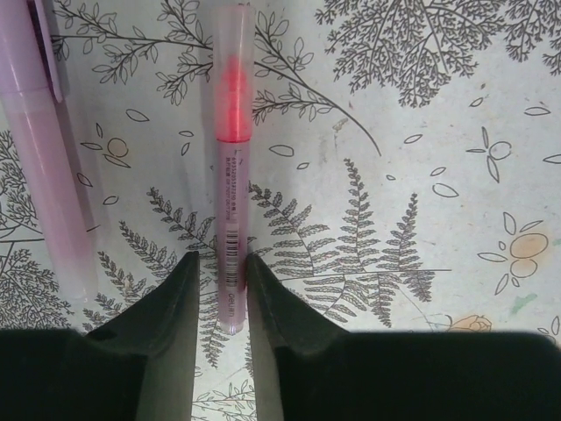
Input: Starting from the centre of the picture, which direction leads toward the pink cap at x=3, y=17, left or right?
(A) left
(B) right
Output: (A) left
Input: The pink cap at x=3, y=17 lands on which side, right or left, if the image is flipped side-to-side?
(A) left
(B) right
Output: (B) right
